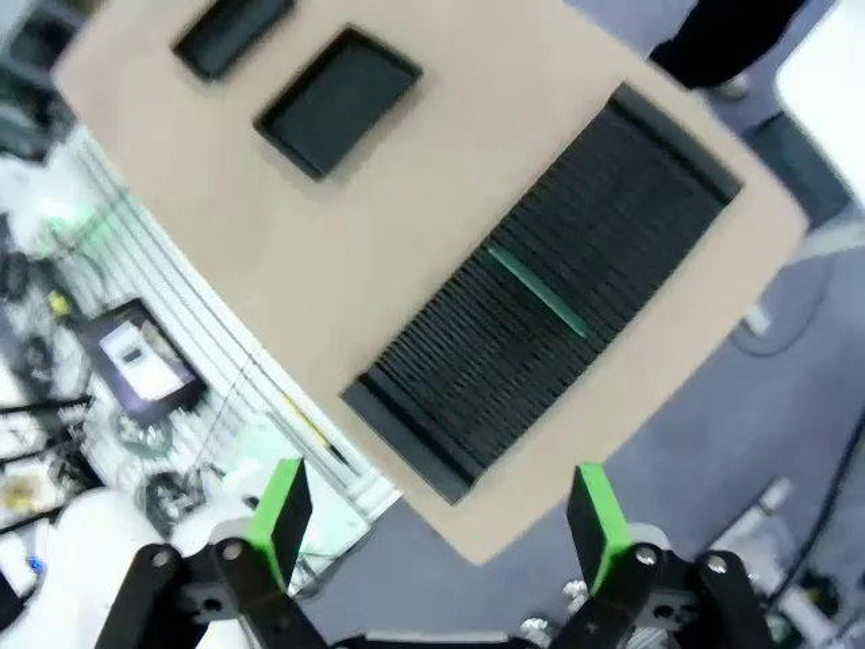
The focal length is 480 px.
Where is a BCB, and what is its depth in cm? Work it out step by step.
Position in the image: (535, 291)
Edges: (491, 244), (589, 334)
Apparent size = sqrt((589 - 491)^2 + (334 - 244)^2) = 133 px
Real size: about 14.3 cm
Depth = focal length * real size / apparent size = 480 * 14.3 / 133 = 51.6 cm
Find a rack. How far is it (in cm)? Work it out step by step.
Position in the image: (596, 242)
Edges: (484, 241), (603, 349)
Apparent size = sqrt((603 - 484)^2 + (349 - 241)^2) = 161 px
Real size: about 17.5 cm
Depth = focal length * real size / apparent size = 480 * 17.5 / 161 = 52.2 cm
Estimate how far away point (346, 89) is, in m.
0.561
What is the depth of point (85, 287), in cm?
81.2
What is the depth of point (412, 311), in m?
0.556
